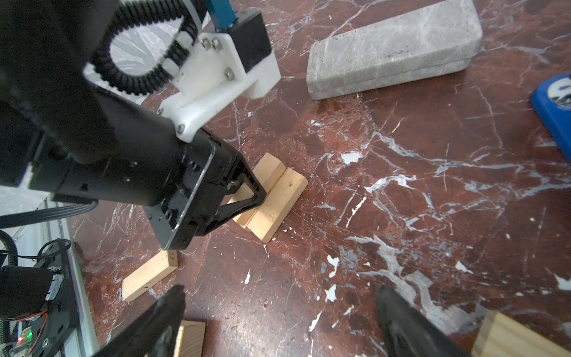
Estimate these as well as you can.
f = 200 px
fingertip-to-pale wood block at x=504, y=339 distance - 0.13 m
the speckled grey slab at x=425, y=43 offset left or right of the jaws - right: 0.14 m
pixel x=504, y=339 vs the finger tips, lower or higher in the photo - lower
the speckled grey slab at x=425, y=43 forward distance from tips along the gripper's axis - 0.16 m
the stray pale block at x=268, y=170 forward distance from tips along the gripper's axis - 0.13 m
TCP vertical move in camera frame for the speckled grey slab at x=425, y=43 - up
